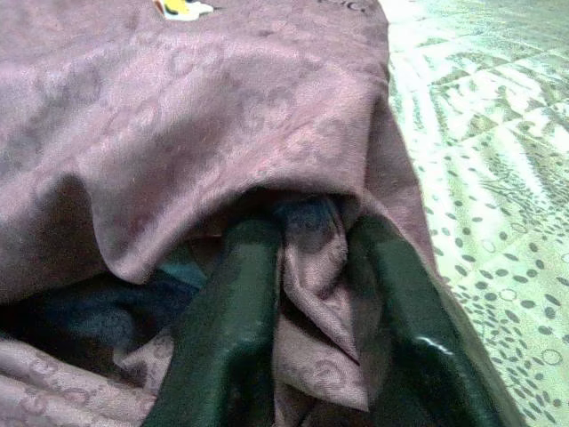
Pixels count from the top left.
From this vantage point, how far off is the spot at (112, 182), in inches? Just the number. 3.3
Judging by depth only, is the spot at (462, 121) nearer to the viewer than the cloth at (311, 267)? nope
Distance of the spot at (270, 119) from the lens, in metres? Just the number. 0.094
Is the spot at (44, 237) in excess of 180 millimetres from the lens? nope
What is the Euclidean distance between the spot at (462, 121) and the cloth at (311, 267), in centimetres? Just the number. 33.1
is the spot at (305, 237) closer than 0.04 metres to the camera nope
